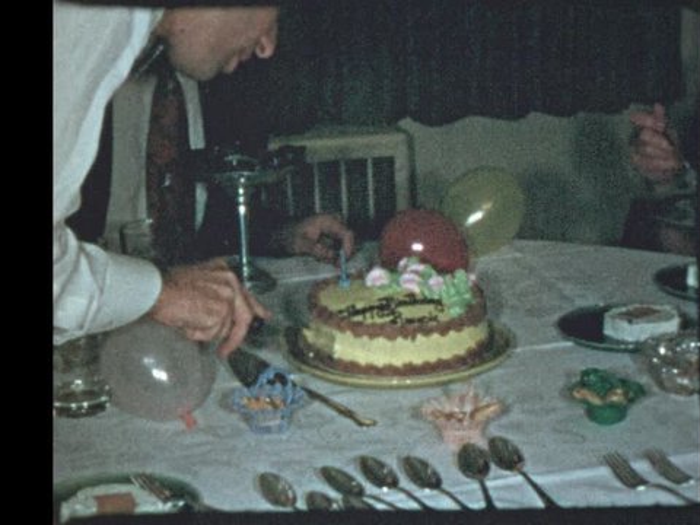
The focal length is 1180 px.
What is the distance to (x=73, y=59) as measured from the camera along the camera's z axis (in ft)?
5.93

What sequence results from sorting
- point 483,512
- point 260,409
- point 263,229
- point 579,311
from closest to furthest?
point 483,512 < point 260,409 < point 579,311 < point 263,229

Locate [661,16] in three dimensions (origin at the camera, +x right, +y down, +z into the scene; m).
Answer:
(1.24, -0.98, 4.70)

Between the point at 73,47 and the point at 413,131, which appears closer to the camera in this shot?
the point at 73,47

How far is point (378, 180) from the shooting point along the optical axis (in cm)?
443

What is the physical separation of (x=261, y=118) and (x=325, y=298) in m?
2.47

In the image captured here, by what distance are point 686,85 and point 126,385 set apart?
3526mm

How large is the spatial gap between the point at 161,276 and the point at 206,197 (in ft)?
4.57

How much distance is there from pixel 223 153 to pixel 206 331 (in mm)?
679

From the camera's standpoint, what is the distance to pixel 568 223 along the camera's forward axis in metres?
5.22

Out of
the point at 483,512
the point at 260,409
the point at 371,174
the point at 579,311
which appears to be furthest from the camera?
the point at 371,174

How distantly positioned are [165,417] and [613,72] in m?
3.31

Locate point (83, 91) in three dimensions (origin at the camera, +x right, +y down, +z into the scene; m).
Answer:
(-0.41, -0.27, 1.84)

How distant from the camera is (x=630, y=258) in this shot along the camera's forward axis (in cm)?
272

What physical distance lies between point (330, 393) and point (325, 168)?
236 centimetres

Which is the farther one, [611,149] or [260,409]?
[611,149]

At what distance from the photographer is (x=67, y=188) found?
1.87 meters

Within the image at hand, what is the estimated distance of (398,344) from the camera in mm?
2062

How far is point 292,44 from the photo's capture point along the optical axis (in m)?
4.46

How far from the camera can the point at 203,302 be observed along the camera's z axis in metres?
2.00

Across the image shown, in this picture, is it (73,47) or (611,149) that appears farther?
(611,149)

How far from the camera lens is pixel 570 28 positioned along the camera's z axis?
462cm

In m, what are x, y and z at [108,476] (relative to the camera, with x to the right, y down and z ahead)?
(-0.34, 0.30, 1.68)
